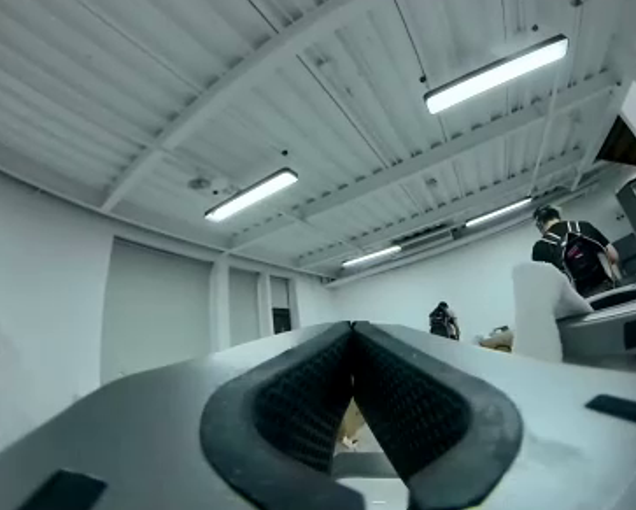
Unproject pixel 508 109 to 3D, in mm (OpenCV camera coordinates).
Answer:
(2054, -1485, 2091)

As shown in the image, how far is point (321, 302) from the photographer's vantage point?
18.104 ft

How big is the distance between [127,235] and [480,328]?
18.590 feet

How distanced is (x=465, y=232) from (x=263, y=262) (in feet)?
12.21

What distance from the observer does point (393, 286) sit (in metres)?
5.13

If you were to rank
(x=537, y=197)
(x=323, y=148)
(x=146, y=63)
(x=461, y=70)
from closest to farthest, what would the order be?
1. (x=146, y=63)
2. (x=461, y=70)
3. (x=323, y=148)
4. (x=537, y=197)

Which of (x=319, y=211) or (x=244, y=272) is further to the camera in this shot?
(x=244, y=272)

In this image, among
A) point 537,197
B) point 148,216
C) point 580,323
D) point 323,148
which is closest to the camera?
point 580,323

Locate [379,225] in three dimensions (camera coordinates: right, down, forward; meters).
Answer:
(1.084, -0.511, 4.571)

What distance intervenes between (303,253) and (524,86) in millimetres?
4485

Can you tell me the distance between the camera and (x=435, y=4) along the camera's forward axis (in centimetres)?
110.2

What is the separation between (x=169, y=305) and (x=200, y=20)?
3.40m

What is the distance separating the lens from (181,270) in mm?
3747

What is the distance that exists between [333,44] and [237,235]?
327.5cm

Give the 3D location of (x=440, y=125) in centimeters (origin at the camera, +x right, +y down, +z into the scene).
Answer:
(125.4, -129.6, 228.0)

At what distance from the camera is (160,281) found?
3.44 m

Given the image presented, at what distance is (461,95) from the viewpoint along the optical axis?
1.50 m

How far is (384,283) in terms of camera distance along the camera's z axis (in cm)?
522.4

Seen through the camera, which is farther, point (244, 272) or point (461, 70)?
point (244, 272)

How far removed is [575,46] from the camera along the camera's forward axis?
4.067 ft

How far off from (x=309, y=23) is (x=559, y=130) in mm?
3612

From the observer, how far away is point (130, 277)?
3.07 metres
